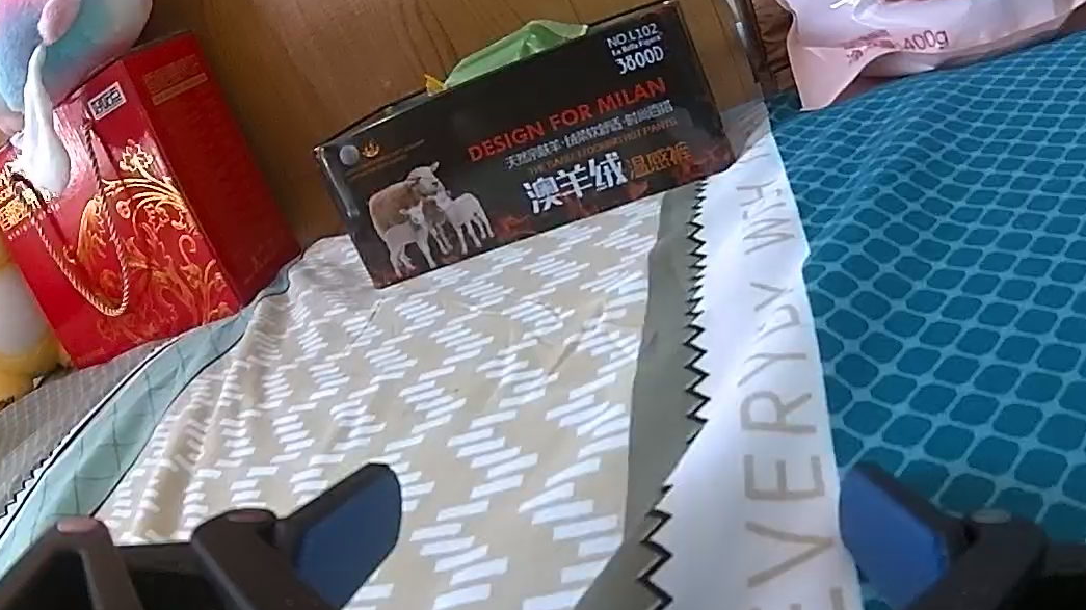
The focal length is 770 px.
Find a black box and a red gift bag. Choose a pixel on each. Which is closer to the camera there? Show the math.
Black box: at (610, 117), depth ~ 36.0 cm
Red gift bag: at (165, 230), depth ~ 46.5 cm
Depths: 36.0 < 46.5
Closer to the camera: black box
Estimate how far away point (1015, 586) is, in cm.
6.7
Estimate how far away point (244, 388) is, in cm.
33.5
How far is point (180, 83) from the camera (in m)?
0.470
